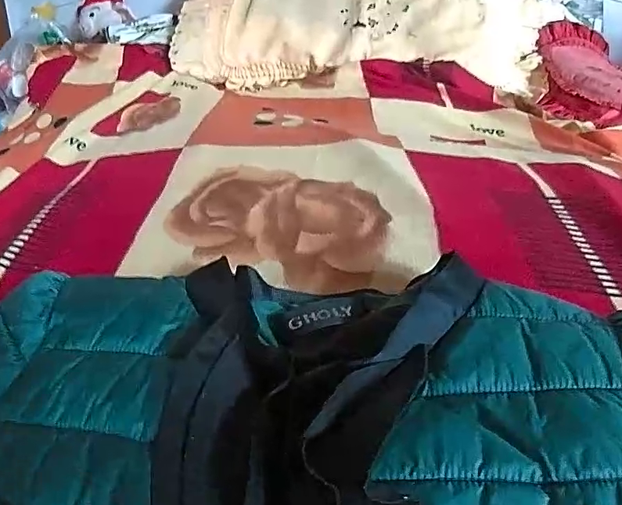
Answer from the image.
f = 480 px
Operator: So which is further, point (242, 149) or point (306, 40)?
Robot: That would be point (306, 40).
Operator: Which is the more faraway one, point (338, 313) or point (40, 431)?
Robot: Looks like point (338, 313).
Operator: So how far away from us is point (219, 374) in this picture?
Robot: It's roughly 22.1cm from the lens.
Operator: Let me know whether point (181, 456) is farther from the camera than 9cm.
Robot: Yes.
Operator: How far from the camera would you say point (407, 278) is?
Robot: It's roughly 33.8cm from the lens.
